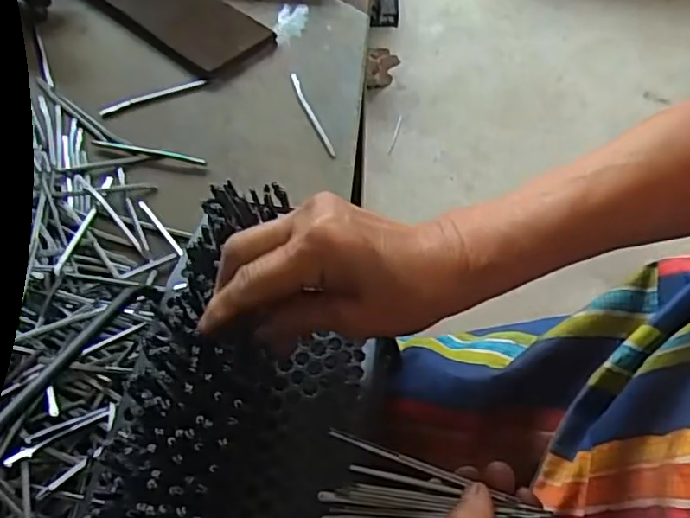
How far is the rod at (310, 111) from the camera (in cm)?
58.6
